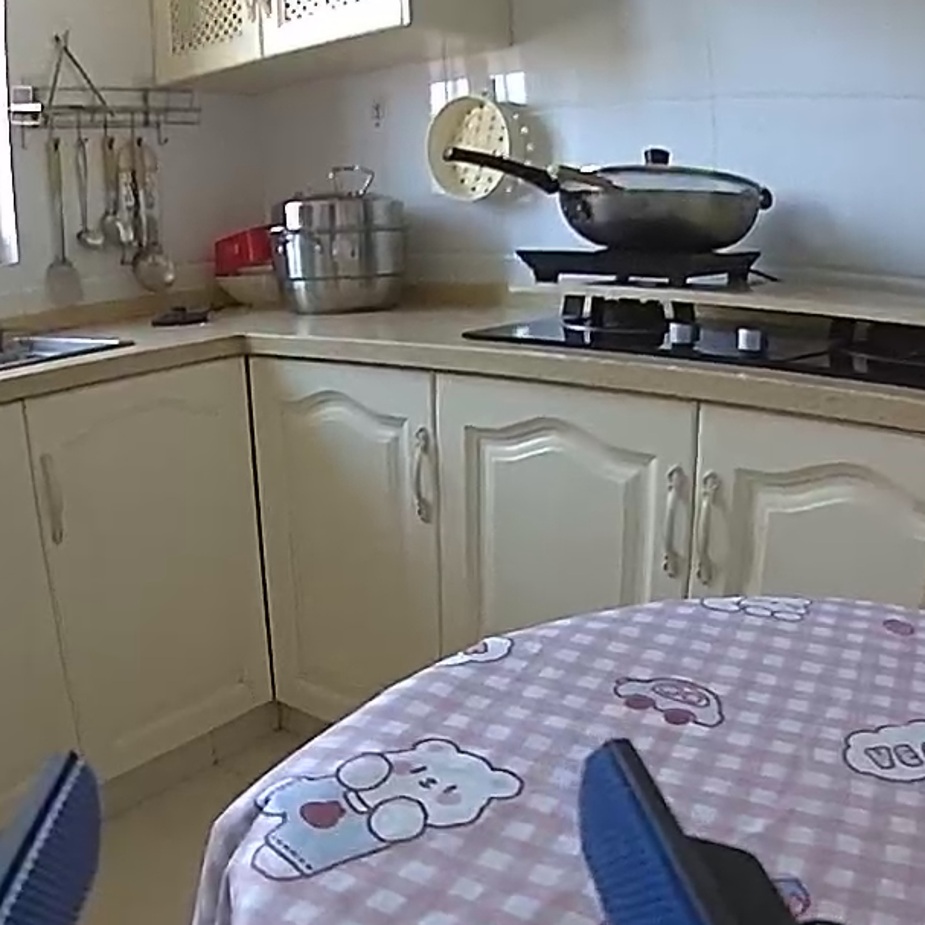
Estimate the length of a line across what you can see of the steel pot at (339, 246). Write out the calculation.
Real size ≈ 26.8 cm
Edges: (272, 248), (406, 236)
Size in the image = sqrt((406 - 272)^2 + (248 - 236)^2) = 135 px
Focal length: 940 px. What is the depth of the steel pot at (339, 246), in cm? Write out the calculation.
Distance from the camera = focal length * real size / size in the image = 940 * 26.8 / 135 = 186.6 cm
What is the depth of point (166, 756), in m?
1.616
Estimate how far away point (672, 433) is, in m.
1.079
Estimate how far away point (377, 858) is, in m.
0.380
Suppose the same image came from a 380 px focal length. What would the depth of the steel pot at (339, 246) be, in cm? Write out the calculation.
Distance from the camera = focal length * real size / size in the image = 380 * 26.8 / 135 = 75.4 cm
